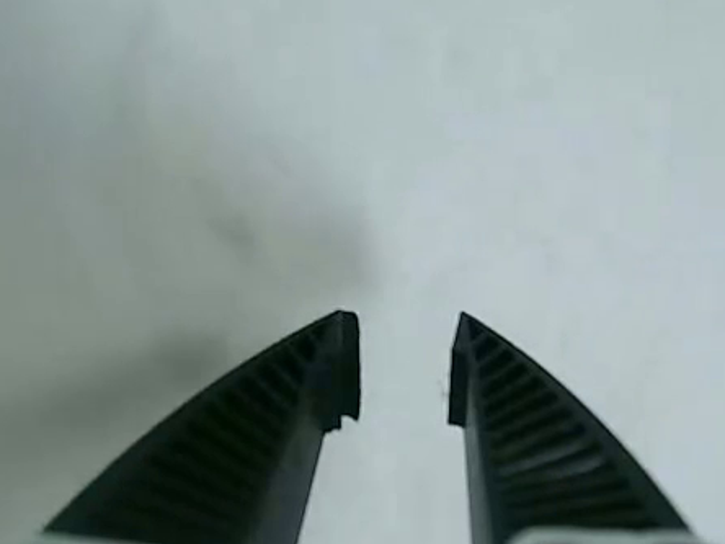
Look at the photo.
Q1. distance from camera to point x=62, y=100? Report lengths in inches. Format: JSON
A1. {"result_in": 5.1}

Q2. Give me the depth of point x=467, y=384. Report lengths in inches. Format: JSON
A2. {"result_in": 4.5}

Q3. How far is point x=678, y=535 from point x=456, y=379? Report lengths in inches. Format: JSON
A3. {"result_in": 1.8}

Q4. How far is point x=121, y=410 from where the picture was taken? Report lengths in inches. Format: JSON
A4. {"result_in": 5.2}

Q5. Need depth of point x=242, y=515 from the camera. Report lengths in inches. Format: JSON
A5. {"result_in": 3.5}

